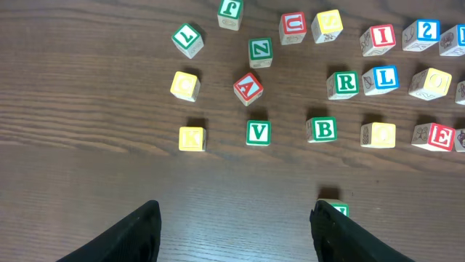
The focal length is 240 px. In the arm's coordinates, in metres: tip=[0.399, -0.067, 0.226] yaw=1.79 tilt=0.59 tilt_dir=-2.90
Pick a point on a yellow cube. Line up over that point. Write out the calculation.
Yellow cube: at (192, 135)
Going straight down, the gripper lands at: (235, 179)
Gap right in the picture ≈ -0.056 m
Gap up in the picture ≈ 0.057 m
Picture right, in the arm's axes = (cos(yaw), sin(yaw)) = (cos(1.79), sin(1.79)) = (-0.217, 0.976)
Picture up, in the arm's axes = (-sin(yaw), cos(yaw)) = (-0.976, -0.217)
Move = gap right * picture right + gap up * picture up = -0.056 * (-0.217, 0.976) + 0.057 * (-0.976, -0.217) = (-0.043, -0.067) m
Target = tip + move = (0.399, -0.067) + (-0.043, -0.067) = (0.356, -0.134) m
Distance to move = sqrt((-0.043)^2 + (-0.067)^2) = 0.080 m
Lined up already (within 0.02 m)? 0.080 >= 0.02, so no
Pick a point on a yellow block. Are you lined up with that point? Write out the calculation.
Yellow block: at (330, 21)
Going straight down, the gripper lands at: (235, 179)
Gap right in the picture ≈ 0.124 m
Gap up in the picture ≈ 0.210 m
Picture right, in the arm's axes = (cos(yaw), sin(yaw)) = (cos(1.79), sin(1.79)) = (-0.217, 0.976)
Picture up, in the arm's axes = (-sin(yaw), cos(yaw)) = (-0.976, -0.217)
Move = gap right * picture right + gap up * picture up = 0.124 * (-0.217, 0.976) + 0.210 * (-0.976, -0.217) = (-0.232, 0.075) m
Target = tip + move = (0.399, -0.067) + (-0.232, 0.075) = (0.167, 0.008) m
Distance to move = sqrt((-0.232)^2 + 0.075^2) = 0.244 m
Lined up (within 0.02 m)? 0.244 >= 0.02, so no
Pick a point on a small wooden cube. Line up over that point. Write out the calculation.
Small wooden cube: at (431, 80)
Going straight down, the gripper lands at: (235, 179)
Gap right in the picture ≈ 0.250 m
Gap up in the picture ≈ 0.130 m
Picture right, in the arm's axes = (cos(yaw), sin(yaw)) = (cos(1.79), sin(1.79)) = (-0.217, 0.976)
Picture up, in the arm's axes = (-sin(yaw), cos(yaw)) = (-0.976, -0.217)
Move = gap right * picture right + gap up * picture up = 0.250 * (-0.217, 0.976) + 0.130 * (-0.976, -0.217) = (-0.181, 0.216) m
Target = tip + move = (0.399, -0.067) + (-0.181, 0.216) = (0.218, 0.149) m
Distance to move = sqrt((-0.181)^2 + 0.216^2) = 0.282 m
Lined up already (within 0.02 m)? 0.282 >= 0.02, so no
